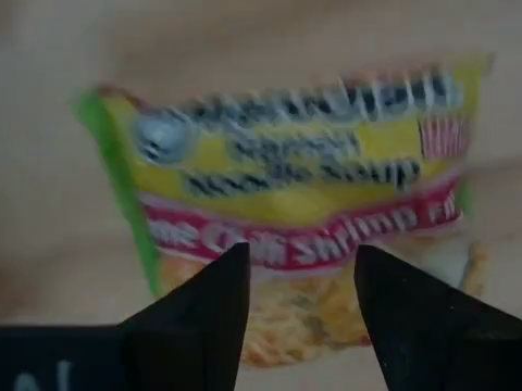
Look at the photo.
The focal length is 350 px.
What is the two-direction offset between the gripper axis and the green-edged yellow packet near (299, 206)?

0.2 cm to the left and 1.2 cm up.

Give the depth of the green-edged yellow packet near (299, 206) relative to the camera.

11.9 cm.

